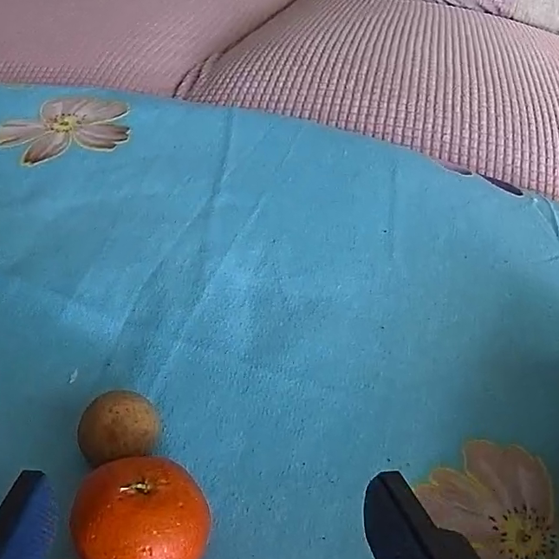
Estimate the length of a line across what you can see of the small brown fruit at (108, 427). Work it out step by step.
True size ≈ 2.7 cm
Endpoints: (77, 434), (160, 416)
Apparent size = sqrt((160 - 77)^2 + (434 - 416)^2) = 85 px
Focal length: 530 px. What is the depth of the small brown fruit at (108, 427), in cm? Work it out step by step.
Depth = focal length * true size / apparent size = 530 * 2.7 / 85 = 16.8 cm
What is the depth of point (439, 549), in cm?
8.0
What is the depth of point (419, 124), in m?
0.321
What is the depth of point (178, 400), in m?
0.184
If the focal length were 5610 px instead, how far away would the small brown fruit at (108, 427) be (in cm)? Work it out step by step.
Depth = focal length * true size / apparent size = 5610 * 2.7 / 85 = 178.2 cm
